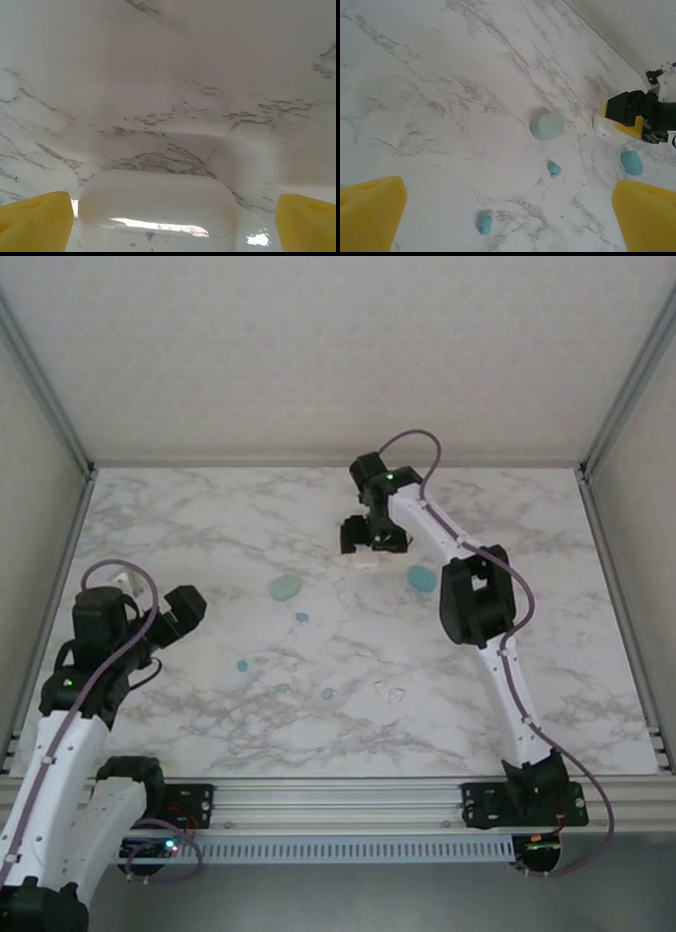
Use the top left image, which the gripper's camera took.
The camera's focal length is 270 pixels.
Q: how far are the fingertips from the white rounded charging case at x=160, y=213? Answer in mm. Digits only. 6
